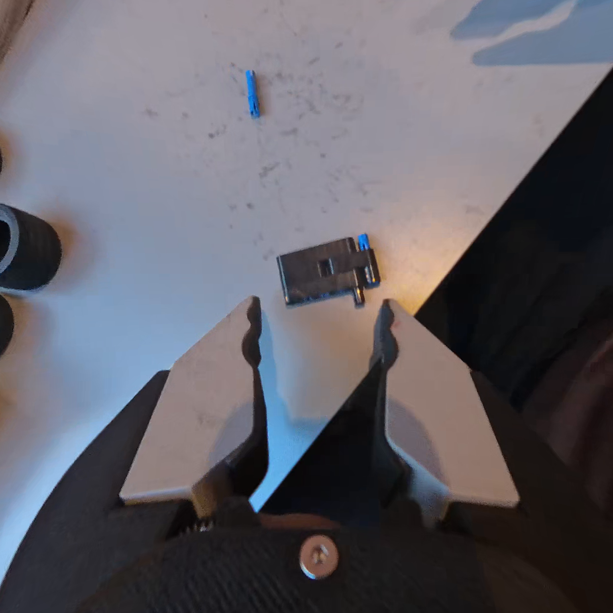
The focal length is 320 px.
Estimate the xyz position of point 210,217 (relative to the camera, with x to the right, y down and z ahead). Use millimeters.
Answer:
(-50, -46, 180)

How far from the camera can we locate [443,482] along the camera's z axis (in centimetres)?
6.0

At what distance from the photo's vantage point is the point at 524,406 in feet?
0.678

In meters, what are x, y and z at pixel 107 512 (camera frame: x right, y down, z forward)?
(-0.036, 0.038, 0.058)

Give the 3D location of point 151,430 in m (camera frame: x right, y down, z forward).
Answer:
(-0.035, 0.029, 0.074)

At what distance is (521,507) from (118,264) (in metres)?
0.204

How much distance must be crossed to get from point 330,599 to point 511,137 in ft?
0.616

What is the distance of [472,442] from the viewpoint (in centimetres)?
6.8

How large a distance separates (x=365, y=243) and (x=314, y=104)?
82mm

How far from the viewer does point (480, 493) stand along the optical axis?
0.058 meters

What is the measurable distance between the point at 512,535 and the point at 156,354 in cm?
16.9

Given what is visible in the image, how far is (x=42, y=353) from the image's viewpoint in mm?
189

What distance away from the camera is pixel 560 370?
19.2cm

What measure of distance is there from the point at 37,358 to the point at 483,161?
0.845 feet

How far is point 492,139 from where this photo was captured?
15.5 centimetres

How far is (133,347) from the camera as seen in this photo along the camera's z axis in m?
0.178

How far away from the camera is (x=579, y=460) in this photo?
0.155 m

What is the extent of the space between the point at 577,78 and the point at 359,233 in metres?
0.120
